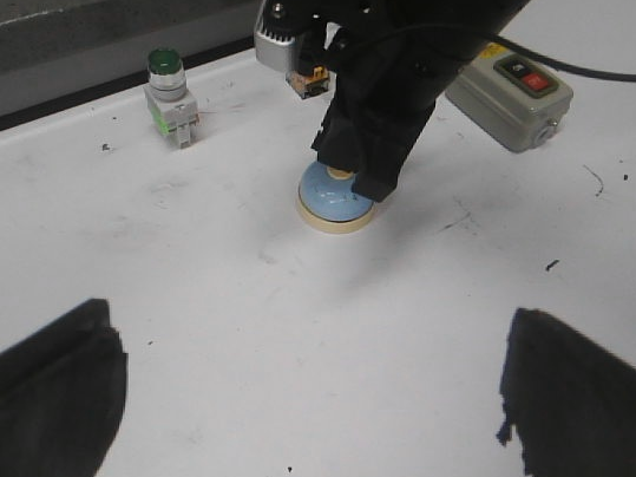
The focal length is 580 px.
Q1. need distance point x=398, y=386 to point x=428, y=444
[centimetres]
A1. 3.9 centimetres

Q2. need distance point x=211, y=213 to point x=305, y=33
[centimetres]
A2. 18.4 centimetres

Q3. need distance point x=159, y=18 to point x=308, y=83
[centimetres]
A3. 13.7 centimetres

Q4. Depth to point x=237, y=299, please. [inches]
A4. 16.0 inches

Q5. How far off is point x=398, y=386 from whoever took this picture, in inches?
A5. 14.8 inches

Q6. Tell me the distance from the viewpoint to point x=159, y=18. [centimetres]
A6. 48.3 centimetres

